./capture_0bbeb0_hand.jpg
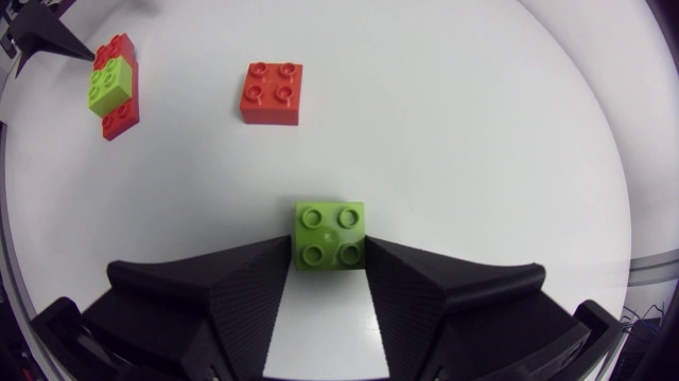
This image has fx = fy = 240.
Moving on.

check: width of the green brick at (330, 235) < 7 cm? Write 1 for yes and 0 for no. 1
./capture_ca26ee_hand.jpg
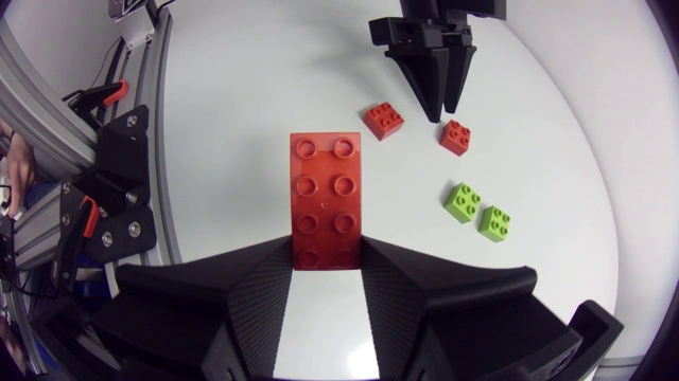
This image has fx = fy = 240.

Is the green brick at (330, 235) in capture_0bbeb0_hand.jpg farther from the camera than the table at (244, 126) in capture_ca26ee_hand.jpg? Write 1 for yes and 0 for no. 0
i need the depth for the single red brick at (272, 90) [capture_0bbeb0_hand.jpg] 11.8 cm
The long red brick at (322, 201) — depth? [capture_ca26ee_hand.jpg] 10.8 cm
